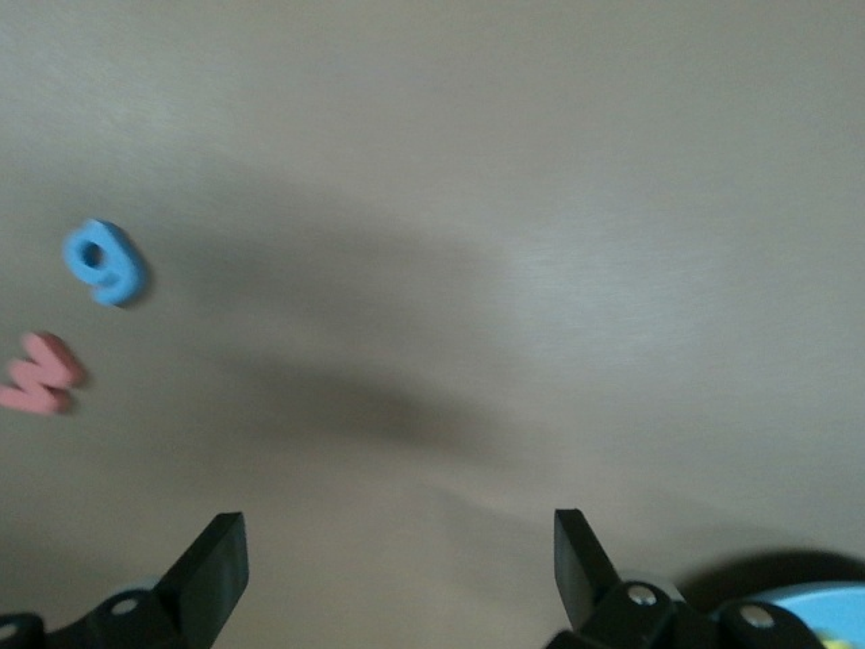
Is the pink zigzag letter rightward of where the gripper currently is? no
Advance the TCP 9 centimeters along its approach direction: would it remain short of the pink zigzag letter? no
In the wrist image, what vertical offset does the pink zigzag letter have from the end effector's pointing axis? Measure in centimeters. up 3.0 centimeters
